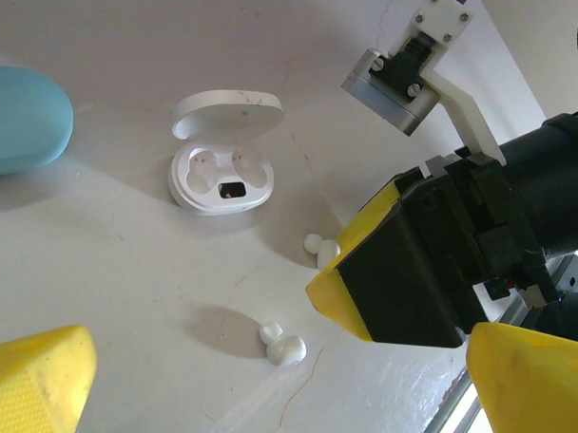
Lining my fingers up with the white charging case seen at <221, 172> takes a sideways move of 3.0 cm left.
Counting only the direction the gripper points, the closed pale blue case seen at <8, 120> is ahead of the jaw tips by 7.6 cm.
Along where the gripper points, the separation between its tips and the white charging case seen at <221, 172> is 11.6 cm.
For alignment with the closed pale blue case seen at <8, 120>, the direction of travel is left.
